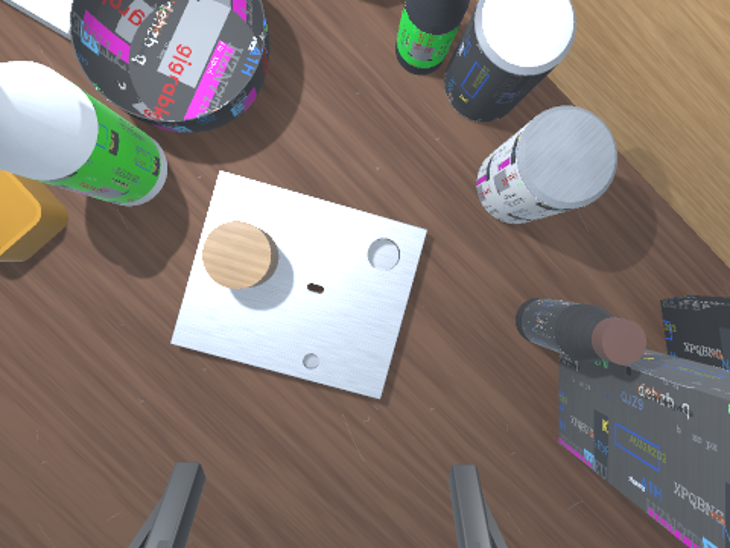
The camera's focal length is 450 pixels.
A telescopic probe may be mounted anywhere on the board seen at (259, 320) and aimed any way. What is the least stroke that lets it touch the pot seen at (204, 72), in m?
0.034
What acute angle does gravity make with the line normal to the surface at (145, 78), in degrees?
0
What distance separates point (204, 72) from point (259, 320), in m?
0.229
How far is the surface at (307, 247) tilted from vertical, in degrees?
90
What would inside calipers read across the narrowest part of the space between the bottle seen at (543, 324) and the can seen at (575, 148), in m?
0.072
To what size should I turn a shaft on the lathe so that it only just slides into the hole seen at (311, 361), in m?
0.014
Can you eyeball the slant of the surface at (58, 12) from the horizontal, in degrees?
0
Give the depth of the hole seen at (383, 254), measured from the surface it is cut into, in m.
0.013
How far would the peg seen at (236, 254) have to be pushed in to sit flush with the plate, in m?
0.041
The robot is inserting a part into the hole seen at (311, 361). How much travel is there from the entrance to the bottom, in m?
0.007
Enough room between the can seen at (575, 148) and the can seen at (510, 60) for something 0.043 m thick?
no
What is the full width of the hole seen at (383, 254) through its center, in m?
0.030
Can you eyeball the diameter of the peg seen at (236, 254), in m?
0.054
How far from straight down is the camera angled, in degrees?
2
